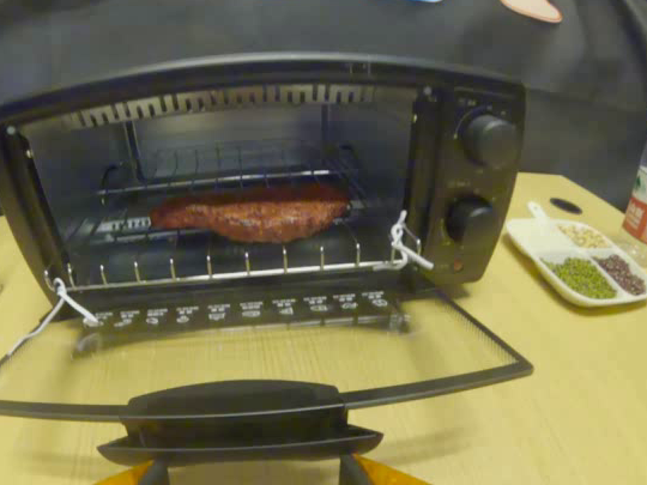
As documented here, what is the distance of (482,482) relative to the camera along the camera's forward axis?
0.164m

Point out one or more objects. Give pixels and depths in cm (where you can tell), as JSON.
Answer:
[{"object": "table", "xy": [615, 416]}, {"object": "oven door", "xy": [243, 368], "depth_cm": 24.1}, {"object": "wire rack", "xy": [219, 266]}]

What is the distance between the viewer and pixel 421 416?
210 mm

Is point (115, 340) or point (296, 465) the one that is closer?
point (296, 465)

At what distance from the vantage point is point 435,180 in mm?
254

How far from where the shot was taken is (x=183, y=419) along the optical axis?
4.68 inches

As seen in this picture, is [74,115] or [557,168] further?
[557,168]

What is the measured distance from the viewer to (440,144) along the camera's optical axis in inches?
9.43

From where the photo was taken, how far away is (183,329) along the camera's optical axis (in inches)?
10.34

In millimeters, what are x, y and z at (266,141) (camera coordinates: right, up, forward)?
(-67, 146, 469)

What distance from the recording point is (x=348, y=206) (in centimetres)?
36.5

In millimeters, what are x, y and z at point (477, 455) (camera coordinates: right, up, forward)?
(100, -135, 181)

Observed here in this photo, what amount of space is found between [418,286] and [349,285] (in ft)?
0.189

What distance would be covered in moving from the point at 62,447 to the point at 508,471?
0.275m

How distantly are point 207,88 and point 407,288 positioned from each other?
0.223 meters

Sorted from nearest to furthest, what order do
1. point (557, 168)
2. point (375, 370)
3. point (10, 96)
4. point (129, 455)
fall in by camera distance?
point (129, 455) < point (375, 370) < point (10, 96) < point (557, 168)

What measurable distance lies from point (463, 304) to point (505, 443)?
146 mm

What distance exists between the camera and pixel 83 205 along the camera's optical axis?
0.292 meters
